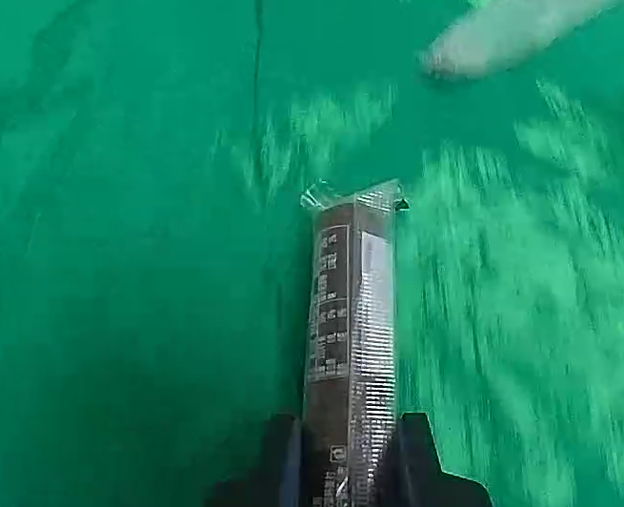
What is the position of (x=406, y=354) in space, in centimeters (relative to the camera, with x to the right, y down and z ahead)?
(2.2, 2.4, 13.7)

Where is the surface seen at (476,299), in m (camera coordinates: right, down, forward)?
(0.041, 0.011, 0.144)

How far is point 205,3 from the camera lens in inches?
8.46

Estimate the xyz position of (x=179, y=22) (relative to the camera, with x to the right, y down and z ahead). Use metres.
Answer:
(-0.051, -0.089, 0.210)

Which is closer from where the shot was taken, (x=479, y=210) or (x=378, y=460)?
(x=378, y=460)

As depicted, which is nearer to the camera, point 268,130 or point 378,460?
point 378,460

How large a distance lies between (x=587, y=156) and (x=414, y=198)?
0.194ft

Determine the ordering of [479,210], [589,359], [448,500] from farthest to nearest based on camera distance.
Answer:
[479,210] > [589,359] > [448,500]

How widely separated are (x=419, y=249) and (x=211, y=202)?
5.9cm

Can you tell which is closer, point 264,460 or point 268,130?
point 264,460

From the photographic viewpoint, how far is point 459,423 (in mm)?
127

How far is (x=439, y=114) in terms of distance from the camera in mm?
177

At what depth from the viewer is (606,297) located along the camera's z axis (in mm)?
141

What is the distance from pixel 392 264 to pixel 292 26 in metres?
0.110

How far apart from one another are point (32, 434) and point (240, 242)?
0.074 m

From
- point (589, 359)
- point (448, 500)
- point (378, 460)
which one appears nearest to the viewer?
point (448, 500)

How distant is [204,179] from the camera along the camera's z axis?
0.168m

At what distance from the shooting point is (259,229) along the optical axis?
0.518 ft

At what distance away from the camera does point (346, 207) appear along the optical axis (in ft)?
0.481

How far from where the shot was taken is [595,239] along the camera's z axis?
0.495ft

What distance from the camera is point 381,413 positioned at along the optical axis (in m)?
0.116

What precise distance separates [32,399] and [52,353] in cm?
1.4

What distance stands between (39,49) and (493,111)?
17.6 centimetres
